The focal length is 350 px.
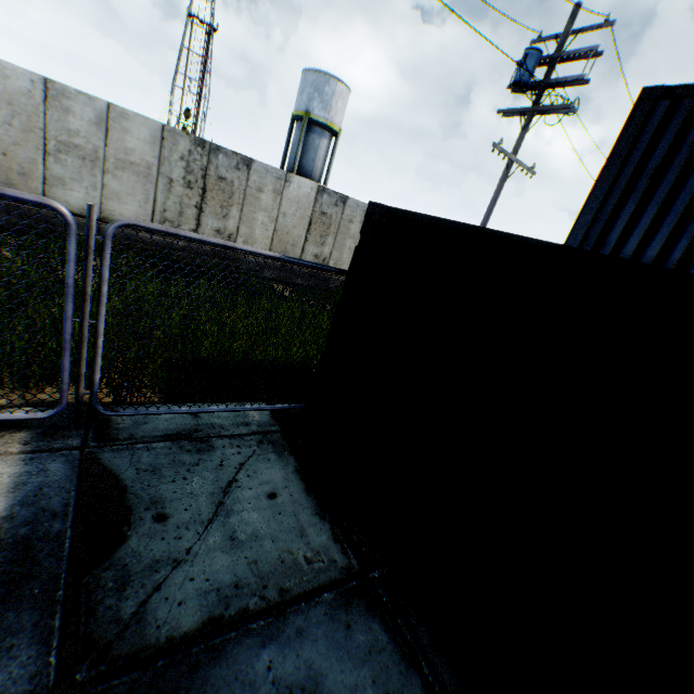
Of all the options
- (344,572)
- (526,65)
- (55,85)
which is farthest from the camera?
(526,65)

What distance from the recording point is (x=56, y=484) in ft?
9.58

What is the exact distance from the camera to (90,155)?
29.4 ft

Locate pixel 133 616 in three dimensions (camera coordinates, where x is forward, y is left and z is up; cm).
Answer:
(225, 138, -175)

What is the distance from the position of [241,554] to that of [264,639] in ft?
2.12

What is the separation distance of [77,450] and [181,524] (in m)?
1.32

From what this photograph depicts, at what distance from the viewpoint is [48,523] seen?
8.58ft

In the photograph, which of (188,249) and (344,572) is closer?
(344,572)

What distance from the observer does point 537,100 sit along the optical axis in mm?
9875

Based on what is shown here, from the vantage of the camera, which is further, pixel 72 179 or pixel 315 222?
pixel 315 222

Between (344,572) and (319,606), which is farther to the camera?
(344,572)

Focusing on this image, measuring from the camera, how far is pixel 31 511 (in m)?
2.66

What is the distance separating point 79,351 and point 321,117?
3046cm

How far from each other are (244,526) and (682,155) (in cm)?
747

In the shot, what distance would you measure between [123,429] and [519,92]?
13.4m

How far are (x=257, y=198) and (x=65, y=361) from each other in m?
9.66

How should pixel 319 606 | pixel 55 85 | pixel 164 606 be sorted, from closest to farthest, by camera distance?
pixel 164 606 → pixel 319 606 → pixel 55 85

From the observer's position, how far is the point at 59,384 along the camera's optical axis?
3.99 metres

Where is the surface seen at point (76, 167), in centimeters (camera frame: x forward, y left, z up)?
(893, 696, 462)

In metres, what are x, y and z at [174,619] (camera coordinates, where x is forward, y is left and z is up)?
(2.30, 1.15, -1.81)

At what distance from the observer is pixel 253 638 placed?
7.70 feet

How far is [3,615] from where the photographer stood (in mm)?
2064

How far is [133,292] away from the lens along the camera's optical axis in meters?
6.63
